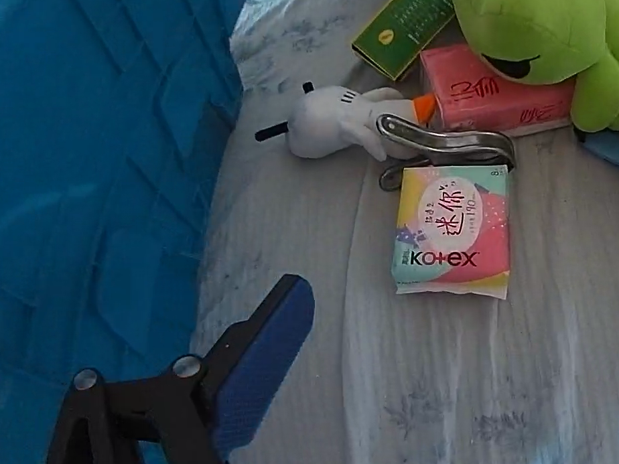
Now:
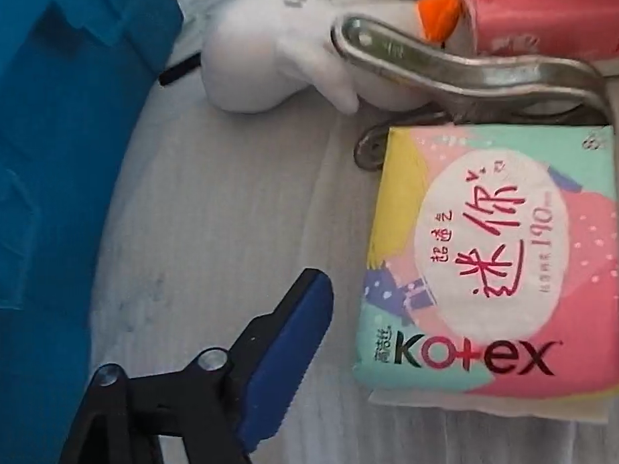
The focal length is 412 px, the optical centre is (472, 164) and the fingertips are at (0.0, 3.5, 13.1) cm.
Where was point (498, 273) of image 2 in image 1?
[452, 225]
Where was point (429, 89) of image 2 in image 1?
[421, 149]
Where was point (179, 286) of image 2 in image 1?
[273, 259]
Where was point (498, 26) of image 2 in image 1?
[454, 117]
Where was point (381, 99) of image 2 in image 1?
[397, 153]
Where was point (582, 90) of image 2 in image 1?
[497, 148]
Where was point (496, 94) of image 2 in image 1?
[453, 151]
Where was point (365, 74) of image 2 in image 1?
[390, 142]
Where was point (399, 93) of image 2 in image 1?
[406, 150]
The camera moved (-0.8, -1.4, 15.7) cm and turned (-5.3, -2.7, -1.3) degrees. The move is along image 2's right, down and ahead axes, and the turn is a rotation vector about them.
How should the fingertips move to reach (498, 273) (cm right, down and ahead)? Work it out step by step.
Same point in image 1: (452, 225)
Lens distortion: small
Without the rotation = (452, 225) rotated by (5.3, 2.7, 1.3) degrees = (471, 186)
Parallax in y = 186 - 273 = -87 px
Pixels from centre = 186 - 164 = 22 px
Depth = (focal length · move down - pixels from centre · move ahead) / parallax = (412 · (-1.4) - 22 · 15.7) / (-87) = (-576.8 - 345.4) / (-87) = -922.2 / (-87) = 10.6 cm
Right of the camera = (x - centre x) · depth / focal length = (498 - 472) · 10.6 / 412 = 0.7 cm
Down from the camera = (y - centre y) · depth / focal length = (273 - 164) · 10.6 / 412 = 2.8 cm
Offset = (right, down, depth) - fingertips = (0.7, 2.8, 10.6) - (0.0, 3.5, 13.1) = (0.7, -0.7, -2.5) cm
Between the fingers? maybe
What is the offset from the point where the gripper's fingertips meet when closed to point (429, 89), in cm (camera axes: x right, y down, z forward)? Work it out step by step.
Same point in image 1: (421, 149)
Lens distortion: small
Without the rotation = (421, 149) rotated by (5.3, 2.7, 1.3) degrees = (441, 110)
Parallax in y = 110 - 89 = 21 px
Pixels from centre = 110 - 164 = -54 px
Depth = (focal length · move down - pixels from centre · move ahead) / parallax = (412 · (-1.4) - (-54) · 15.7) / 21 = (-576.8 - (-847.8)) / 21 = 271 / 21 = 12.9 cm
Right of the camera = (x - centre x) · depth / focal length = (429 - 472) · 12.9 / 412 = -1.3 cm
Down from the camera = (y - centre y) · depth / focal length = (89 - 164) · 12.9 / 412 = -2.3 cm
Offset = (right, down, depth) - fingertips = (-1.3, -2.3, 12.9) - (0.0, 3.5, 13.1) = (-1.3, -5.8, -0.2) cm
Between the fingers? no
